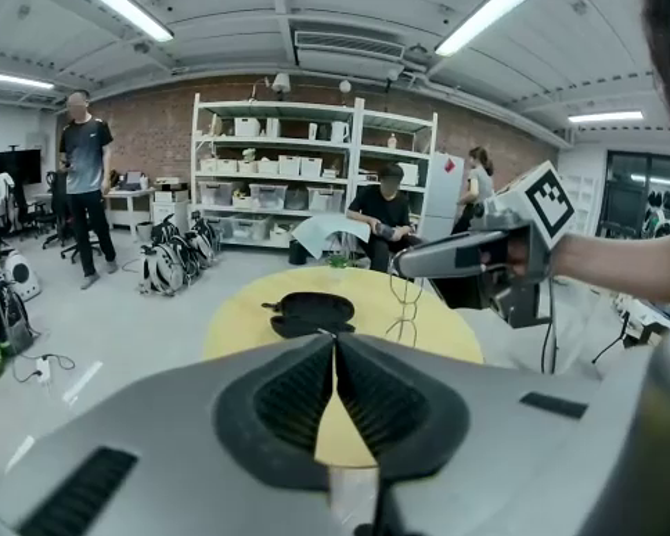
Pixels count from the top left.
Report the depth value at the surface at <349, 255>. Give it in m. 2.590 m
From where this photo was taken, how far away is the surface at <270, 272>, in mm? 2191 mm
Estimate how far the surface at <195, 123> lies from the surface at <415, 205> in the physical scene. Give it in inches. 116.0 in
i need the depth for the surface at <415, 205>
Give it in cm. 257.7 cm
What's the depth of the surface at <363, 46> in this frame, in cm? 152.6 cm
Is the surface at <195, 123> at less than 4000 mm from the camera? yes
